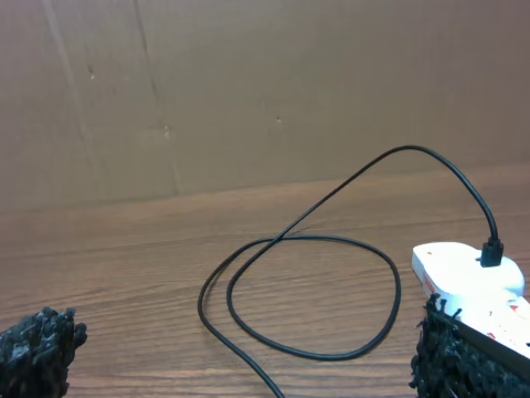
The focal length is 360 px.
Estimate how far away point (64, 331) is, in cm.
9.0
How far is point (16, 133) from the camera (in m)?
0.623
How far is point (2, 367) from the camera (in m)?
0.068
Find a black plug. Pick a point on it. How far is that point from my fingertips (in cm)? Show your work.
Where the fingertips would meet: at (248, 329), depth ≈ 9.5 cm
Black plug: at (491, 252), depth ≈ 28.1 cm
Ahead = object depth - fingertip depth = 28.1 - 9.5 = 18.6 cm
Right of the fingertips ≈ 19.2 cm
Down from the fingertips ≈ 0.9 cm
Total distance = √(ahead² + right² + down²) = √(18.6² + 19.2² + 0.9²) = 26.7 cm
